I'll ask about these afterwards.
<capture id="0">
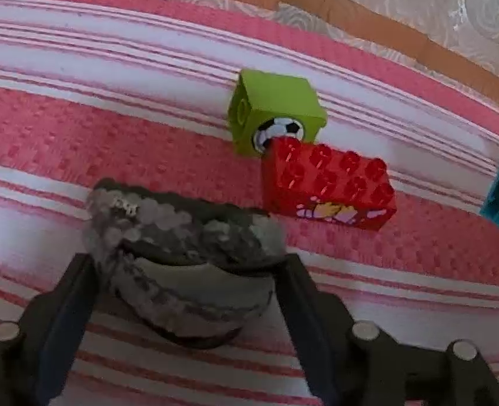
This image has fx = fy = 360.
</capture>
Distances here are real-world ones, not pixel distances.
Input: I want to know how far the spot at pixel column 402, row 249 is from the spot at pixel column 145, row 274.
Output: About 13.7 centimetres.
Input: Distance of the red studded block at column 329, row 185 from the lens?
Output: About 15.5 centimetres.
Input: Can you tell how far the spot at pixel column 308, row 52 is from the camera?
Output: About 26.9 centimetres.
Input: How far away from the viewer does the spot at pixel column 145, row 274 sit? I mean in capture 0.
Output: About 9.0 centimetres.
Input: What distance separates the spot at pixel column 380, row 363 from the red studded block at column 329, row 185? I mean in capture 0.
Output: About 9.3 centimetres.
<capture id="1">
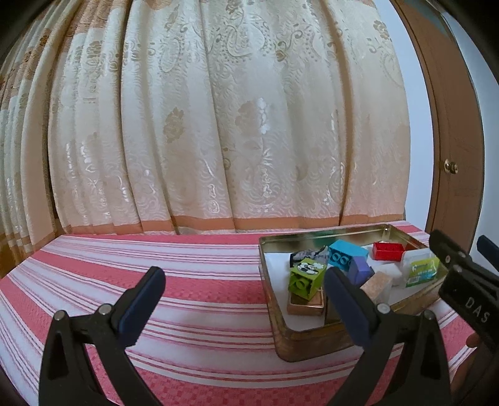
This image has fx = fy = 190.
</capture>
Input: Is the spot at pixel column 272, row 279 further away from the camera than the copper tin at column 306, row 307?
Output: Yes.
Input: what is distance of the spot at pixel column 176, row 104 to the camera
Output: About 36.3 centimetres.
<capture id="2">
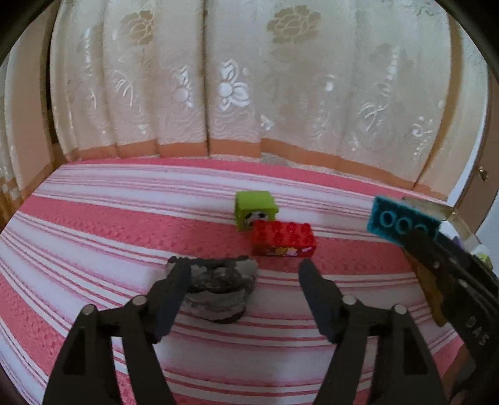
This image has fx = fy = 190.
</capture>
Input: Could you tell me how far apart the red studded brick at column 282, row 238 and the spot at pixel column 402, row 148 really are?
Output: About 39.0 centimetres.
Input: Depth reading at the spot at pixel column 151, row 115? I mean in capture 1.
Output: About 39.1 centimetres.
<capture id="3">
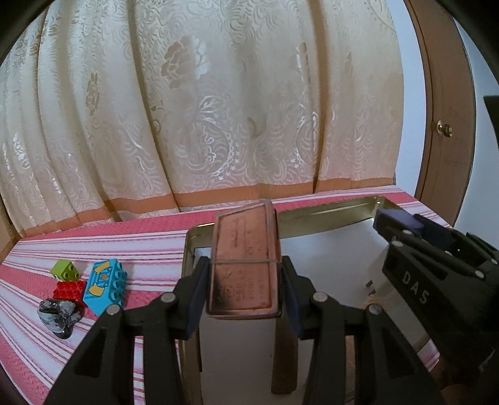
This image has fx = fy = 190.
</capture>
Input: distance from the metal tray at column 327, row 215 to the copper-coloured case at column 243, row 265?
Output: About 18.0 centimetres.
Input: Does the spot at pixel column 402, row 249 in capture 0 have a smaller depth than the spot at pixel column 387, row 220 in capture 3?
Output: No.
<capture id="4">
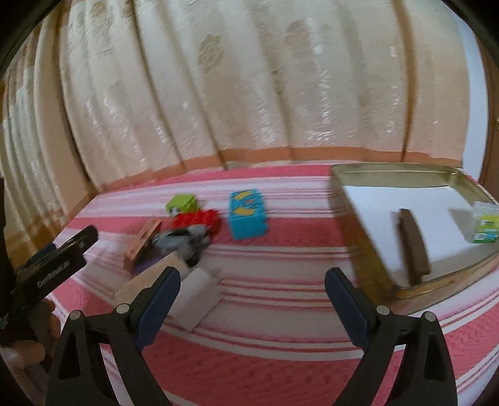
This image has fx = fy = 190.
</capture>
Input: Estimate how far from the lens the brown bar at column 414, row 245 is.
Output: About 13.5 centimetres.
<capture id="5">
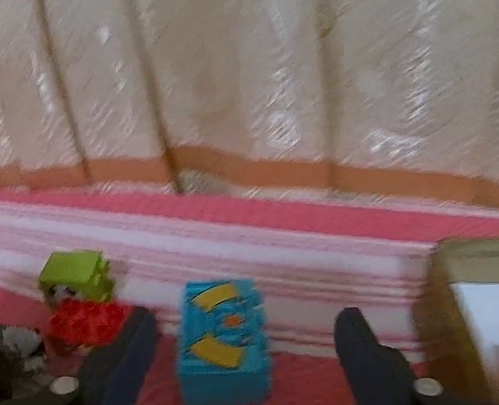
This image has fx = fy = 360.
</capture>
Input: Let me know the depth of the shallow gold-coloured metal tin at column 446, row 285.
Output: About 16.1 centimetres.
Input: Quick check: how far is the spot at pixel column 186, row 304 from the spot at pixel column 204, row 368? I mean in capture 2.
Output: About 5.5 centimetres.
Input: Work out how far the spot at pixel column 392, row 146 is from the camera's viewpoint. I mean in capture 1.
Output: About 37.0 centimetres.
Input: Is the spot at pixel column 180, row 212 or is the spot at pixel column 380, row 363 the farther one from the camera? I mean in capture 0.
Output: The spot at pixel column 180, row 212.
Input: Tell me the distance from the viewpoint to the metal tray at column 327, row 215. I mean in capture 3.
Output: About 24.3 centimetres.
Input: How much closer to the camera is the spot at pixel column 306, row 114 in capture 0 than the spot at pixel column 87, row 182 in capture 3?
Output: 10.9 centimetres.
